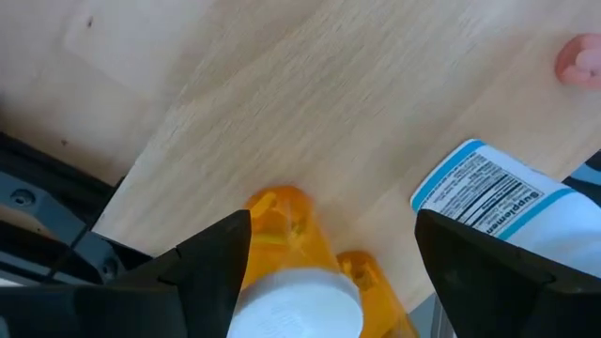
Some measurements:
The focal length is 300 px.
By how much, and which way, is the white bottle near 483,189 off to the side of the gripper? 66 mm right
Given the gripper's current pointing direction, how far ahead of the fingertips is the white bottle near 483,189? 22 mm
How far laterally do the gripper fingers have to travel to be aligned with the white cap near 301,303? 10 mm left
